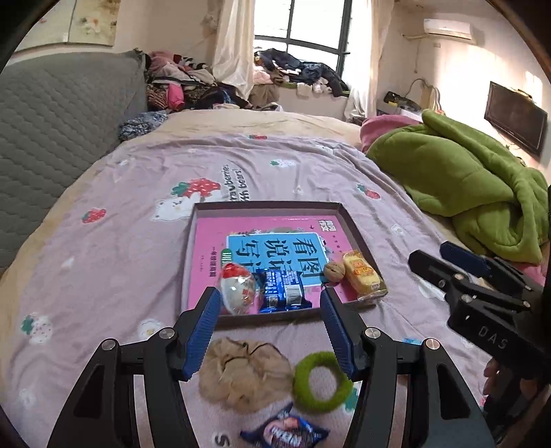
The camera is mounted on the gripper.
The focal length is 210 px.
**Question:** if the fingers only open to 0.09 meters, is the red-white egg too wide for them? Reply YES or NO.
**Answer:** NO.

**Question:** Toward the beige scrunchie: does the shallow grey tray at (269, 205) go closer to the camera or farther from the camera?
**Answer:** closer

**Question:** With the walnut as reference, answer right or left: where is the pink book in the image?
**Answer:** left

**Question:** Which is true of the beige scrunchie compared with the yellow cake packet at (363, 274): it is farther from the camera, or it is closer to the camera?
**Answer:** closer

**Question:** What 3D move in camera directions (left/right, up/down, forward/back) takes the yellow cake packet at (363, 274) to the position of the blue snack packet at (282, 291)? Measure in m.
**Answer:** left by 0.121; down by 0.016; back by 0.017

**Question:** The beige scrunchie is where the yellow cake packet at (363, 274) has to end up. Which way does it move, left or right?
**Answer:** left

